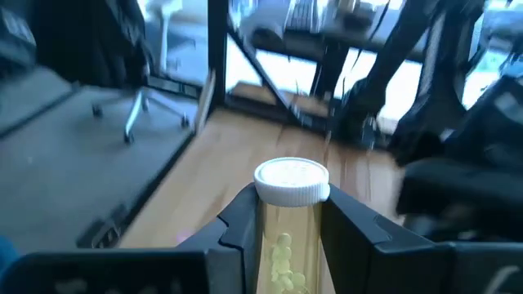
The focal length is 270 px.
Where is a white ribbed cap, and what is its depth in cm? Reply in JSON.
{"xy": [291, 178], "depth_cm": 9.0}
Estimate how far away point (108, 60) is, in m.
1.16
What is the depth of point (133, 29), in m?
0.71
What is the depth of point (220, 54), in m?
0.61
